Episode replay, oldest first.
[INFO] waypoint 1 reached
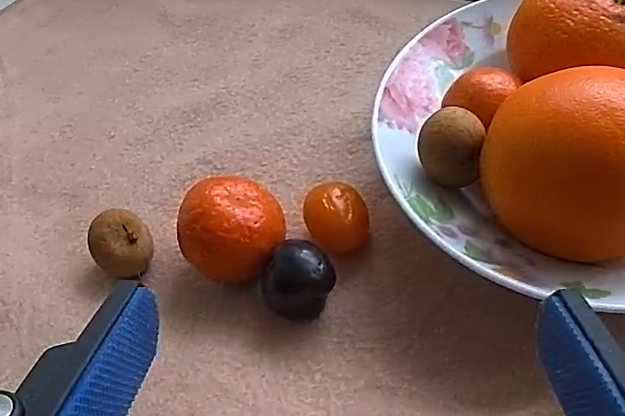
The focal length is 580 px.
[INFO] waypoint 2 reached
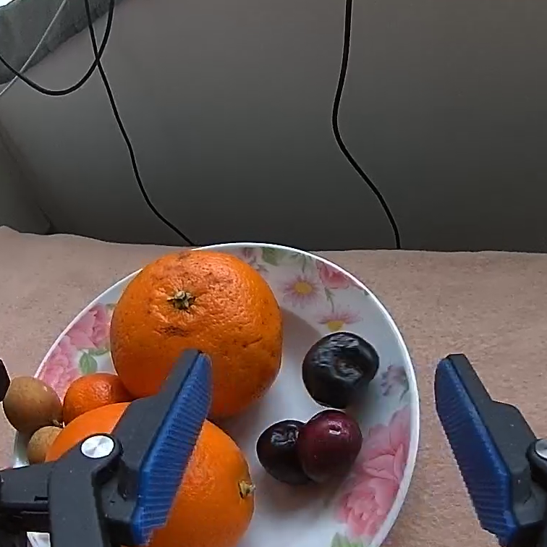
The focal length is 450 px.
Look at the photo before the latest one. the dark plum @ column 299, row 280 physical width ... 0.02 m
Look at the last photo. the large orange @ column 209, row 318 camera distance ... 0.15 m
